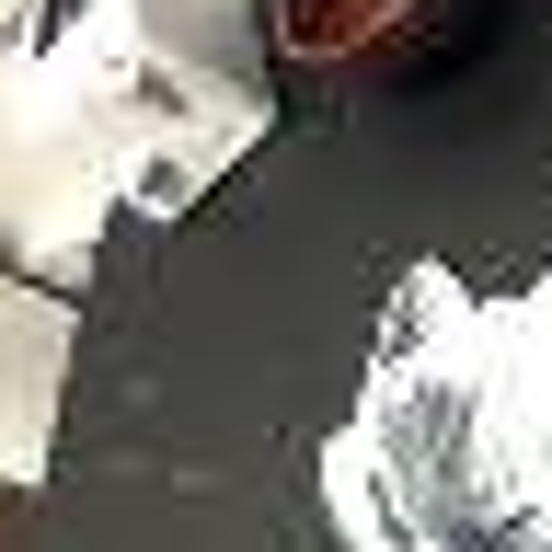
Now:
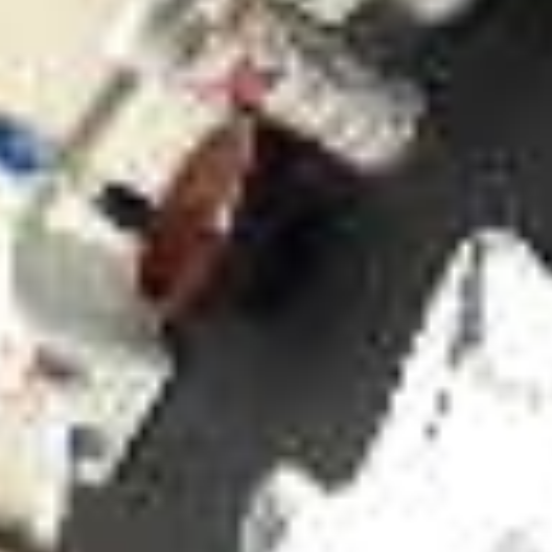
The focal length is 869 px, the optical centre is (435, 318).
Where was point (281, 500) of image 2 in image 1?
[419, 294]
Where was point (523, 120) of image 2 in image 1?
out of view
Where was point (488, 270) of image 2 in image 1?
out of view
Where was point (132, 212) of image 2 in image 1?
out of view
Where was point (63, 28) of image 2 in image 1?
out of view
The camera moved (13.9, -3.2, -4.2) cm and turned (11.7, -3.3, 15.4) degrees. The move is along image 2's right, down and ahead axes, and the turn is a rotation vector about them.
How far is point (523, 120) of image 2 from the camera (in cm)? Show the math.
In image 1: out of view, so can't triangulate
Depth by eye ≈ 56.7 cm
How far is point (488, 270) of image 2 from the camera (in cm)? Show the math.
In image 1: out of view, so can't triangulate
Depth by eye ≈ 49.3 cm
